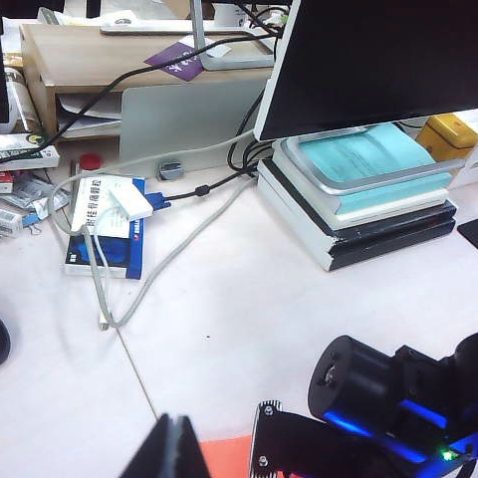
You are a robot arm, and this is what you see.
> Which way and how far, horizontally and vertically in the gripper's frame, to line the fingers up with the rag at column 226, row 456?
Right: 1.5 cm, down: 32.9 cm.
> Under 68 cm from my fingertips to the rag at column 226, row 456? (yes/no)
Yes.
